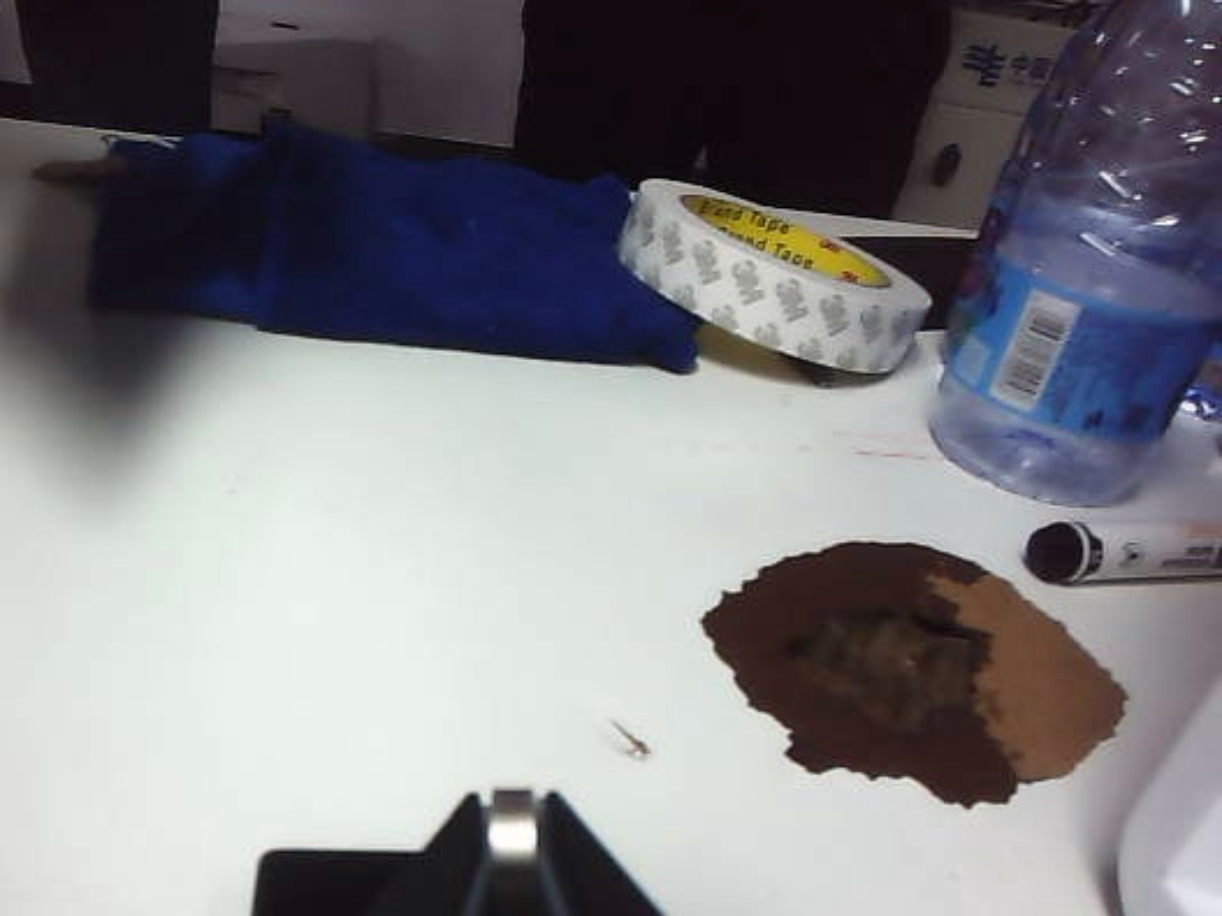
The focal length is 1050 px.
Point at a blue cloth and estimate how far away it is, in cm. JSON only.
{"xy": [302, 230], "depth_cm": 37.1}
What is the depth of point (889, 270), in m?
0.425
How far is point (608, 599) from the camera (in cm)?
24.4
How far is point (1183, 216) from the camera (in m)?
0.281
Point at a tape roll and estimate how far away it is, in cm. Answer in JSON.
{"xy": [808, 295], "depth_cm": 34.7}
